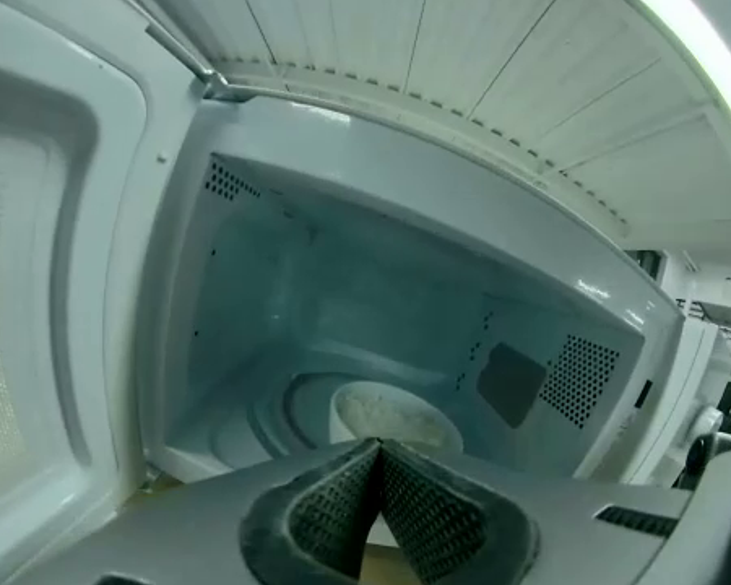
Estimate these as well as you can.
<question>Is the camera more than 10 inches away from the spot at (223,179)? (yes/no)</question>
<answer>No.</answer>
<question>Determine whether the spot at (181,194) is positioned farther from the camera than the spot at (333,330). (yes/no)</question>
<answer>No.</answer>
<question>how far is the spot at (181,194) from the spot at (267,156) in real life
Use inches. Round it.</question>
<answer>My estimate is 2 inches.</answer>
<question>So which is further, the spot at (169,168) or the spot at (530,119)?</question>
<answer>the spot at (530,119)</answer>
<question>Next, the distance between the spot at (527,114) and the spot at (333,330). Use inches. Round it.</question>
<answer>Straight line: 110 inches.</answer>
<question>How far off is the spot at (527,114) from whoever took this picture, in inches? Round it.</question>
<answer>Maybe 72 inches.</answer>
<question>how far away is the spot at (169,168) from the spot at (530,119)
Use inches. Round it.</question>
<answer>That's roughly 115 inches.</answer>
<question>So how far away from us is the spot at (267,156) in this picture, in inches? Round it.</question>
<answer>The depth is 4 inches.</answer>
